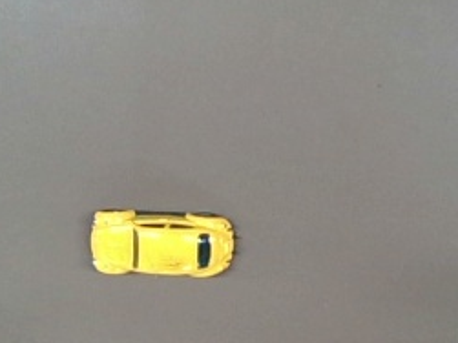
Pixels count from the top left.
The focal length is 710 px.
how far away is the small bright yellow beetle car from the camera in this shot
Answer: 51.3 centimetres
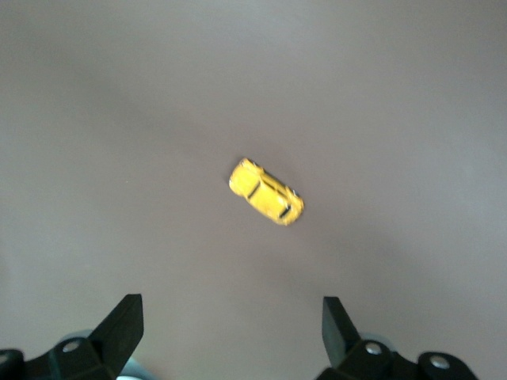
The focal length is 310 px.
how far away is the small bright yellow beetle car from the camera in this shot
Answer: 40.2 centimetres
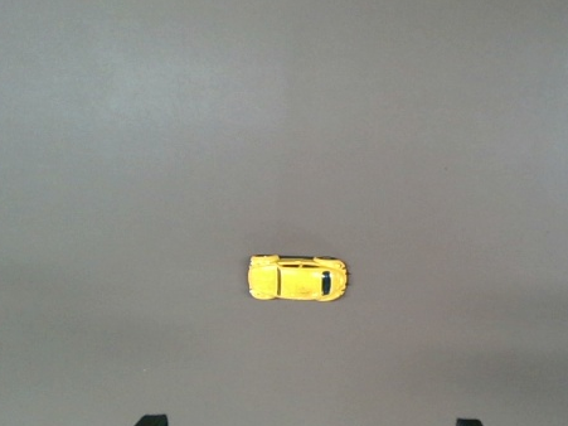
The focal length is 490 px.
how far away is the yellow beetle car from the camera in this shot
Answer: 51.4 centimetres
